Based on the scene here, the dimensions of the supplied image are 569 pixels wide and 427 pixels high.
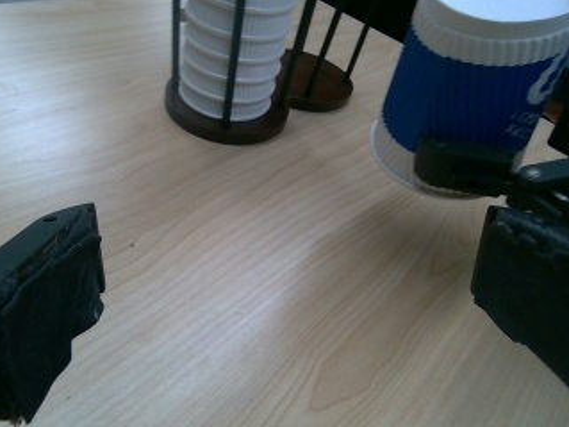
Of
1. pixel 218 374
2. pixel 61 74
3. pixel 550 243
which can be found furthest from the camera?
pixel 61 74

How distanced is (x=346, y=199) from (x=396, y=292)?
0.079 meters

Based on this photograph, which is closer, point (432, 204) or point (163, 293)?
point (163, 293)

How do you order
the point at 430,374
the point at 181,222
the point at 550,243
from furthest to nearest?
the point at 181,222 > the point at 430,374 > the point at 550,243

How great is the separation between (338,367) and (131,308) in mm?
108

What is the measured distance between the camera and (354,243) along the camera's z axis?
0.852ft

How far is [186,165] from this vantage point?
270mm

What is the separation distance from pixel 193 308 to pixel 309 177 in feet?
0.462

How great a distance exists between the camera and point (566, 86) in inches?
8.22

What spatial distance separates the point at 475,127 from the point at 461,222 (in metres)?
0.143

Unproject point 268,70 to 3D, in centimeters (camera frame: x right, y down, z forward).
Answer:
(-1.3, -10.6, 28.5)

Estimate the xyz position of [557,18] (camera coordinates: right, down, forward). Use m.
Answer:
(0.100, -0.072, 0.152)

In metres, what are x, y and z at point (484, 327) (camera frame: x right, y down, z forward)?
(0.117, 0.067, 0.240)

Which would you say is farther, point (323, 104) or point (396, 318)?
point (323, 104)

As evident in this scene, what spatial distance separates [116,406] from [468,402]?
16.9 centimetres

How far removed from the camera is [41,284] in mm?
62

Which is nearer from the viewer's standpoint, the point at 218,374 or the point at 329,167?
the point at 218,374

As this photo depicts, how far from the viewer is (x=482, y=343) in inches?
9.09

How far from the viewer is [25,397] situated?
0.197 ft

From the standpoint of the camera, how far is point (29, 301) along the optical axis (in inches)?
2.34

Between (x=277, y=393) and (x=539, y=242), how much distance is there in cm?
13.7

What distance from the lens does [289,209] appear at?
0.873 ft

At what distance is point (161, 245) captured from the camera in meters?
0.218
